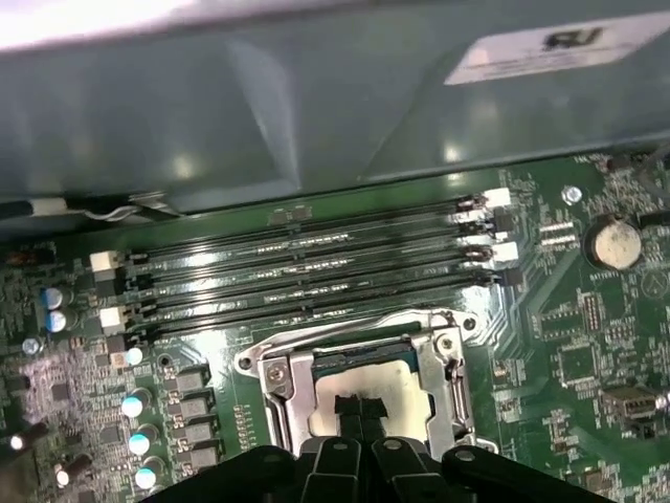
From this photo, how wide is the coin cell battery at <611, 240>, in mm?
23 millimetres

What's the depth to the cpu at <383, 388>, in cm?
16.8 centimetres

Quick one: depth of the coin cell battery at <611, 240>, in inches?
6.8 inches

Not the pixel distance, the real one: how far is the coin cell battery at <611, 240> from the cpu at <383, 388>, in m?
0.114 metres

